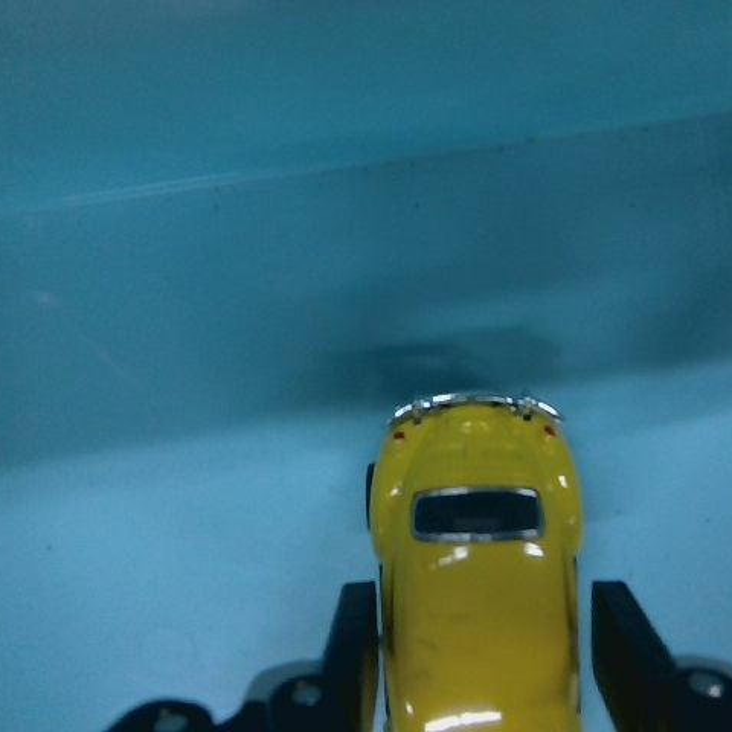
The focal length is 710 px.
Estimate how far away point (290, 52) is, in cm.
10.3
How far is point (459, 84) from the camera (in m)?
0.127
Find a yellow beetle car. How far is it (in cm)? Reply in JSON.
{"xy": [475, 494], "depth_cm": 13.9}
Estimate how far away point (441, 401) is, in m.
0.155
